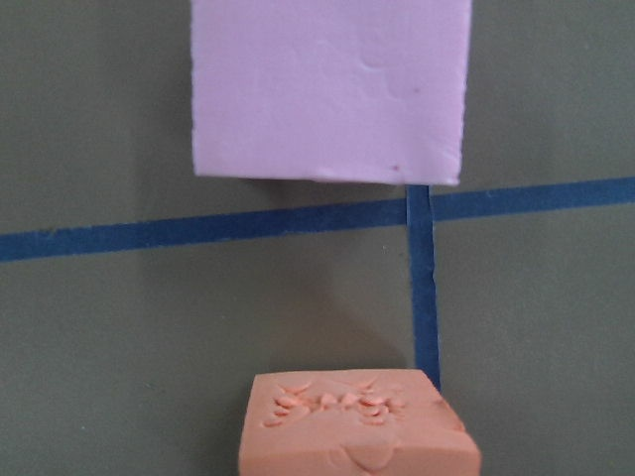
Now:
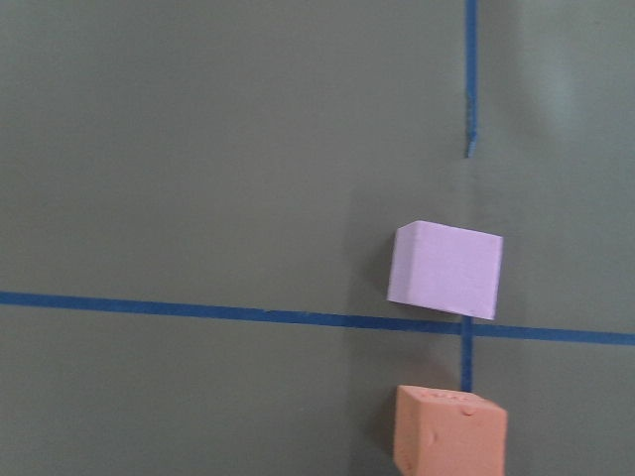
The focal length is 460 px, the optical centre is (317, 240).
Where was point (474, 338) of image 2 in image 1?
[436, 227]
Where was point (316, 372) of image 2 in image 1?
[99, 352]
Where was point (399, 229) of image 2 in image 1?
out of view
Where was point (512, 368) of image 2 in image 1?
[526, 276]
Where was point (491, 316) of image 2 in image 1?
[456, 174]
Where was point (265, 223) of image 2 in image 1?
out of view
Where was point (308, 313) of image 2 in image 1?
[50, 233]
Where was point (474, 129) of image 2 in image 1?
out of view
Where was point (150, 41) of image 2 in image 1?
out of view
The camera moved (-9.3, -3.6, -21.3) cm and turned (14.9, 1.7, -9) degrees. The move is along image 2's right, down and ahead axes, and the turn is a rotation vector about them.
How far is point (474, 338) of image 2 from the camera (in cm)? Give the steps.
Same point in image 1: (436, 227)
Lens distortion: small
With the camera's turn undone = (436, 227) rotated by (-14.9, -1.7, 9) degrees = (416, 366)
Parallax in x = 416 - 474 = -58 px
Pixels from centre = 416 - 317 = 99 px
Depth = (focal length · move right - pixels from centre · move ahead) / parallax = (460 · (-9.3) - 99 · (-21.3)) / (-58) = (-4278 - (-2108.7)) / (-58) = -2169.3 / (-58) = 37.4 cm
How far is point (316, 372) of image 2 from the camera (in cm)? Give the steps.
Same point in image 1: (99, 352)
Lens distortion: small
With the camera's turn undone = (99, 352) rotated by (-14.9, -1.7, 9) degrees = (33, 450)
Parallax in x = 33 - 316 = -283 px
Pixels from centre = 33 - 317 = -284 px
Depth = (focal length · move right - pixels from centre · move ahead) / parallax = (460 · (-9.3) - (-284) · (-21.3)) / (-283) = (-4278 - 6049.2) / (-283) = -10327.2 / (-283) = 36.5 cm
